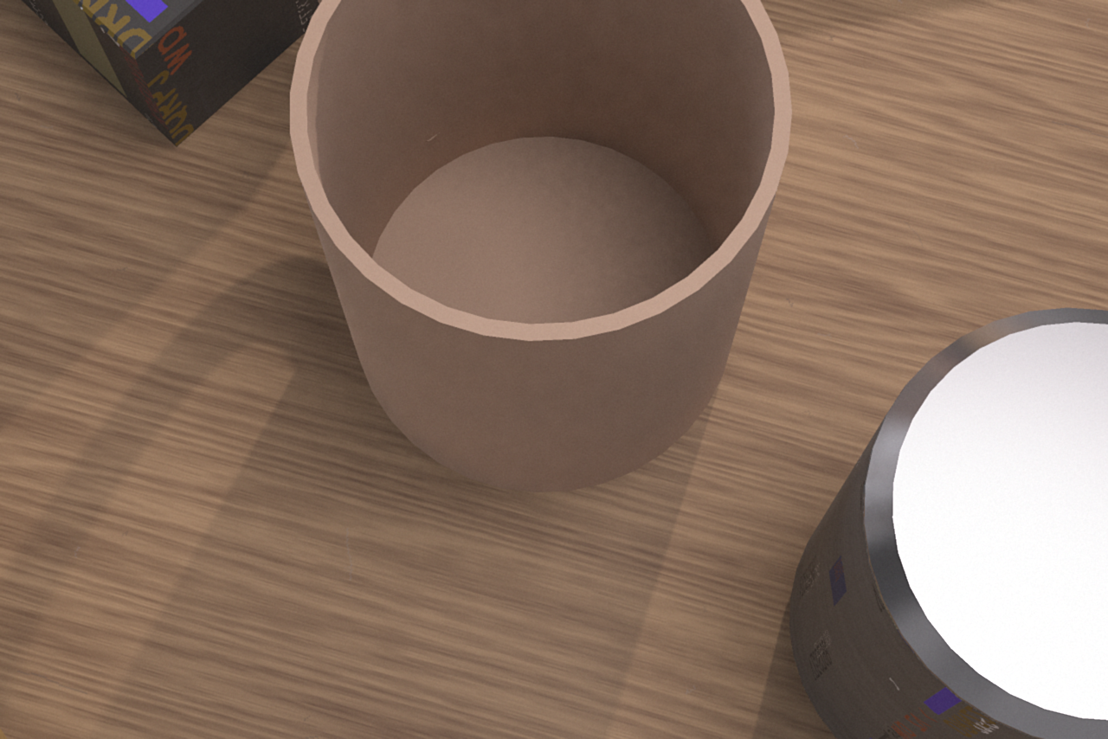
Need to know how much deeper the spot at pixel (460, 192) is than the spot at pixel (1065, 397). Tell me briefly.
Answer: That's about 12.6 cm.
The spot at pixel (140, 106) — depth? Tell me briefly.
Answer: Looks like 43.4 cm.
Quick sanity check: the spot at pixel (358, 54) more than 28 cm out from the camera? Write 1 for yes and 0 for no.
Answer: 1
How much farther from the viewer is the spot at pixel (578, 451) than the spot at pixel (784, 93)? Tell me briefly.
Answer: Roughly 5.8 cm farther from the camera.
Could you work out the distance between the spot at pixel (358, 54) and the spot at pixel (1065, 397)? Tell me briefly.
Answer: Approximately 14.6 cm.
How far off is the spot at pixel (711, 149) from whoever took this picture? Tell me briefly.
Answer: The spot at pixel (711, 149) sits about 39.2 cm away.
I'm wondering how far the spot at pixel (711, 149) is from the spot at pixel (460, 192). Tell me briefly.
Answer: They're about 6.8 cm apart.
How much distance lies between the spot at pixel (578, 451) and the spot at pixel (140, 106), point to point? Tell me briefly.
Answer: 13.9 cm
